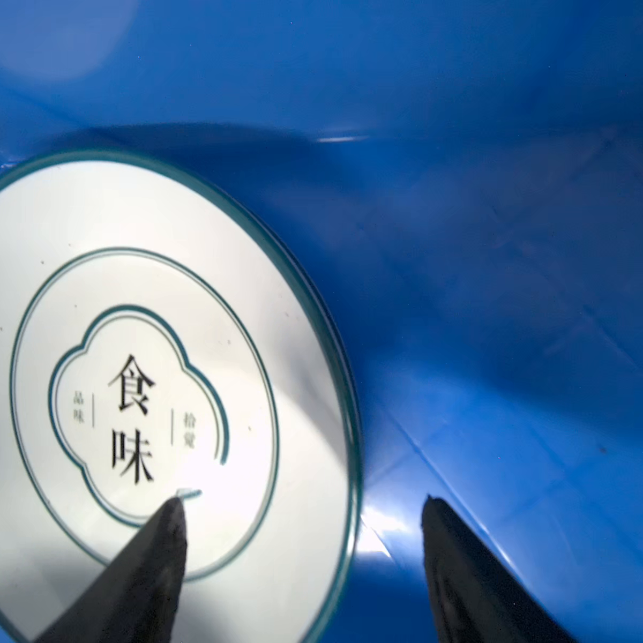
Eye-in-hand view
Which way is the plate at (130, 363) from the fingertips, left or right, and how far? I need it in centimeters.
Left 6.9 centimeters
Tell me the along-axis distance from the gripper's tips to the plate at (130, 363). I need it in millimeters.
61 millimeters
